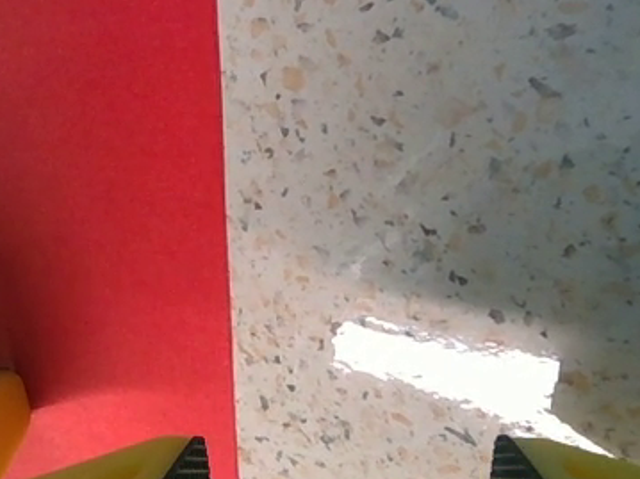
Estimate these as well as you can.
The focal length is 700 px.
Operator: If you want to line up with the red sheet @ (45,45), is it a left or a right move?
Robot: Pretty sure it's left.
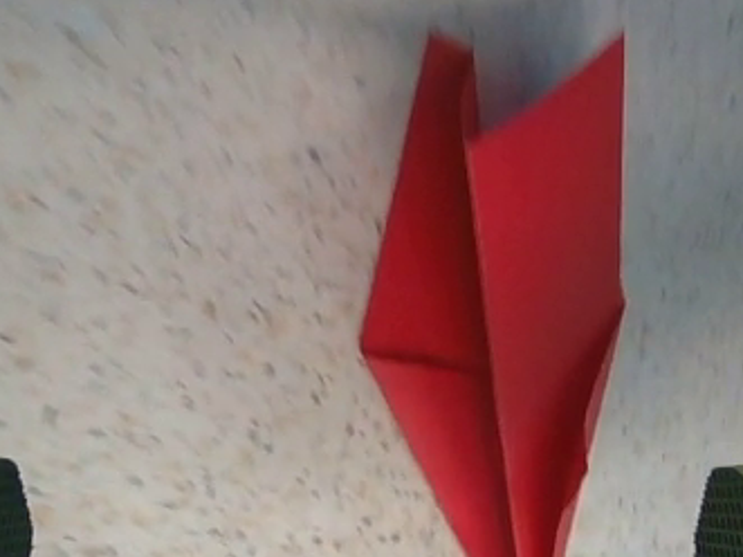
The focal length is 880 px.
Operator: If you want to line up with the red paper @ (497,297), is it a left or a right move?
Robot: Pretty sure it's right.
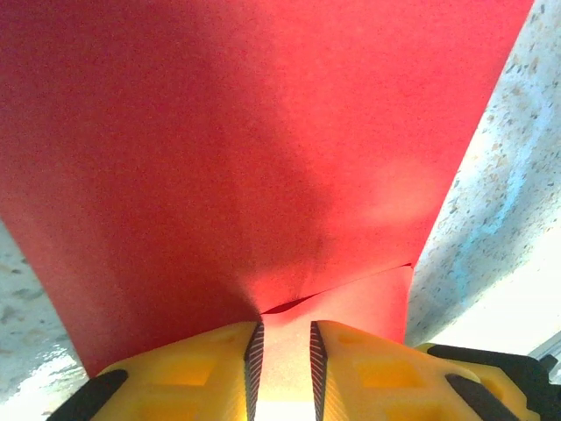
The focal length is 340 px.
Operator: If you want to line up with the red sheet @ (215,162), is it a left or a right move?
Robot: Pretty sure it's left.
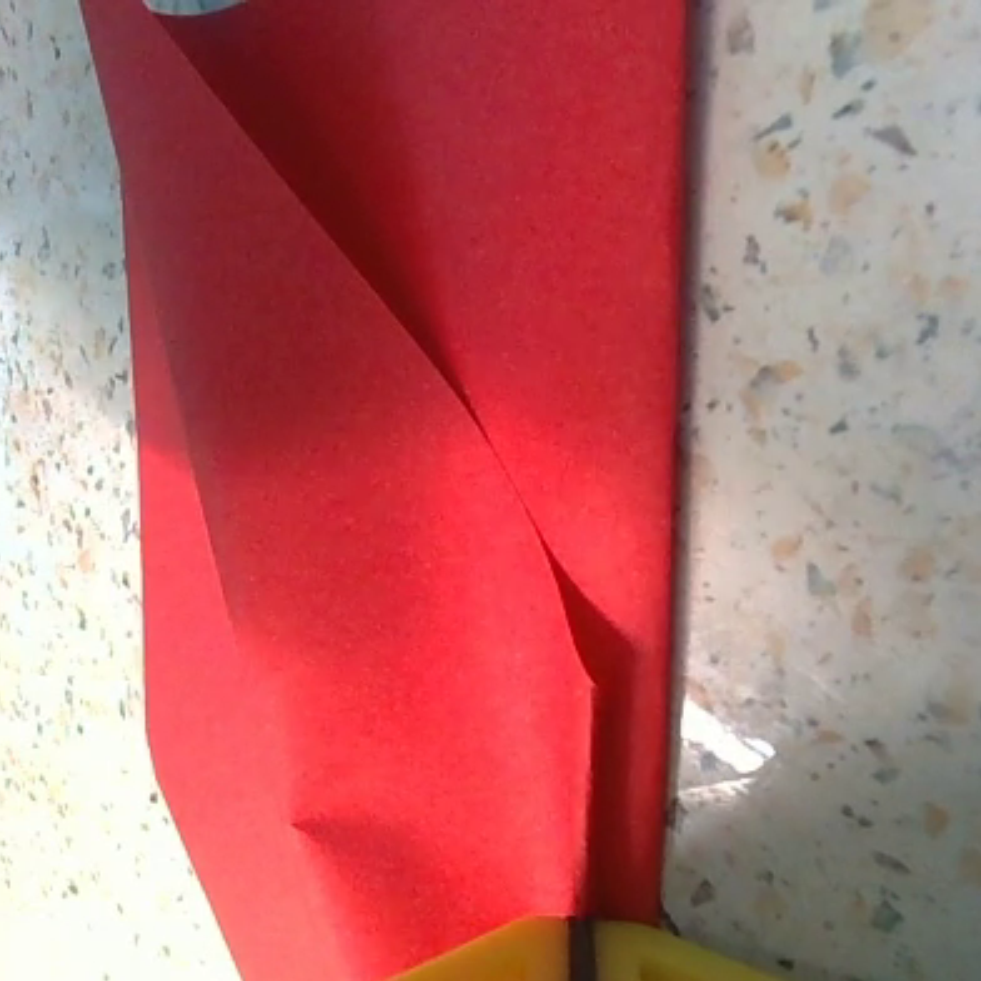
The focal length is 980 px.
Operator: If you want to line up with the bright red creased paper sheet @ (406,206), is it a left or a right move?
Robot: Pretty sure it's left.
